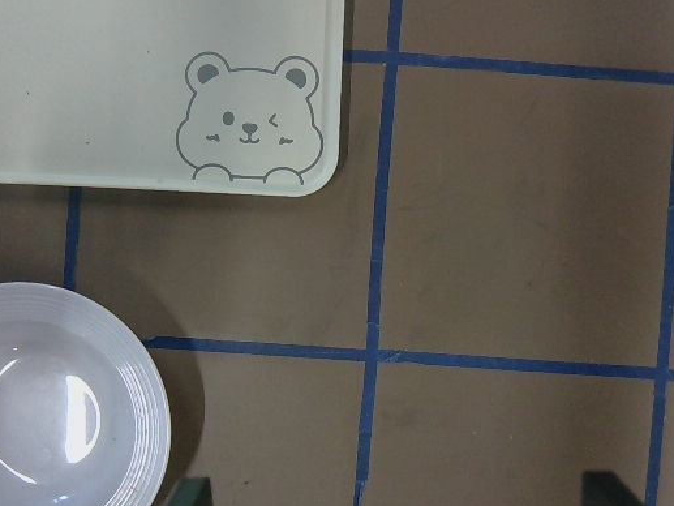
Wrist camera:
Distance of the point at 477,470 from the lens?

0.490 m.

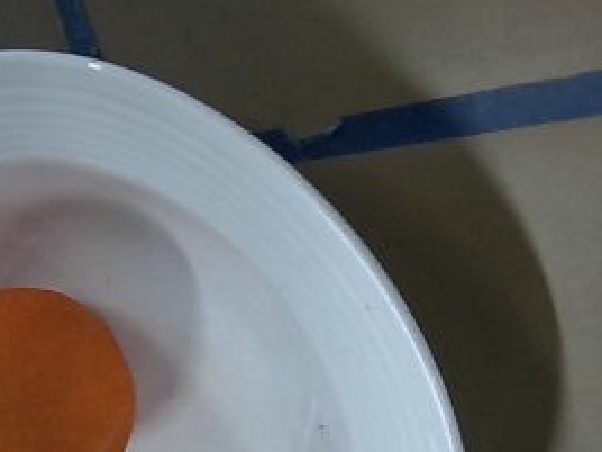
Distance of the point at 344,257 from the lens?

0.222 m.

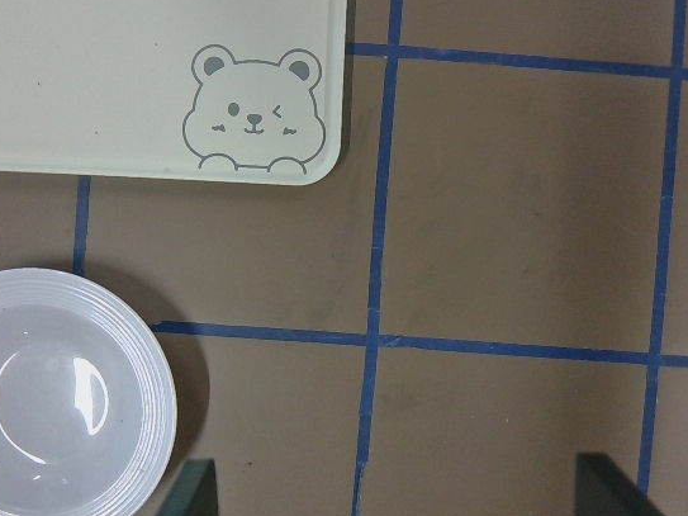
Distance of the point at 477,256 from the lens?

0.491 m.

